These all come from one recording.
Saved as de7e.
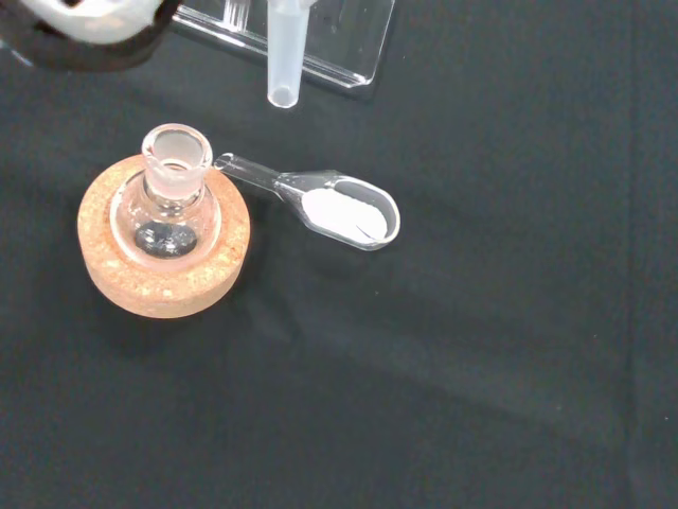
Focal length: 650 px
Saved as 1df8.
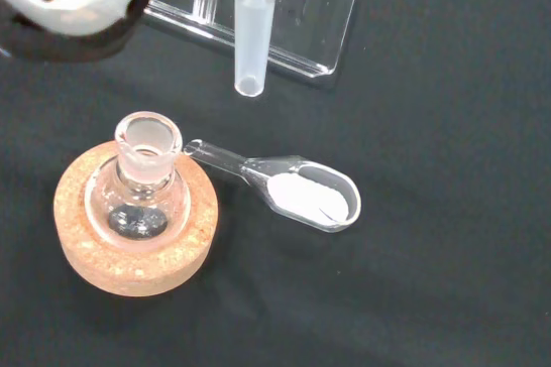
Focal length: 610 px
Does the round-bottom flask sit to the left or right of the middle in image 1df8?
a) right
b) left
b)

